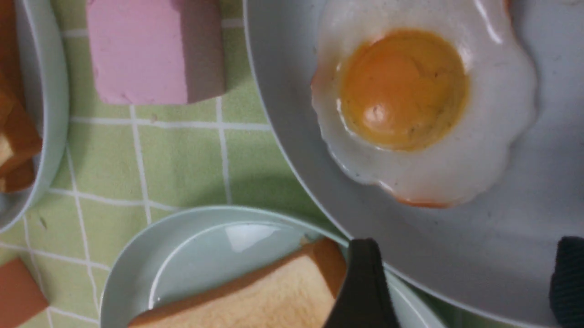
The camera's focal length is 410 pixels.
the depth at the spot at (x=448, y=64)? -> It's about 5.0 inches away.
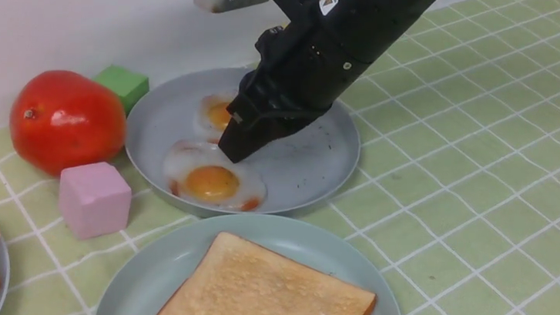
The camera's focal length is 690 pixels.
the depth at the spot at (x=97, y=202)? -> It's about 19.8 inches away.
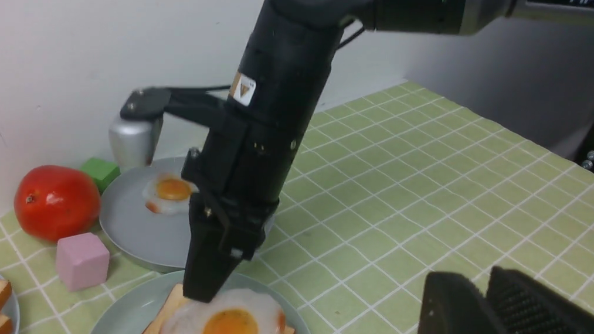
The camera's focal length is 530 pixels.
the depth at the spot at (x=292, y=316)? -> It's about 20.0 inches away.
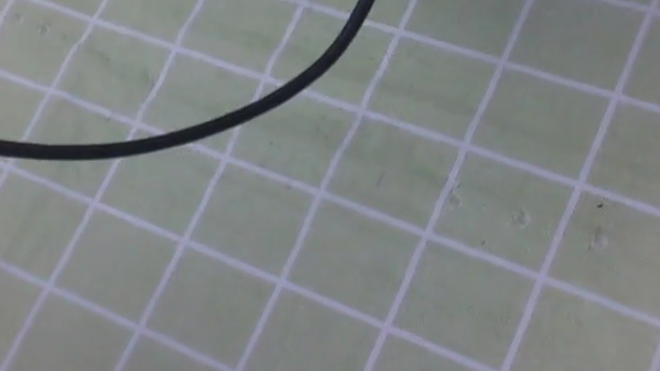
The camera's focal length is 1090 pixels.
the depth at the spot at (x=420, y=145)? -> It's about 17.4 inches away.
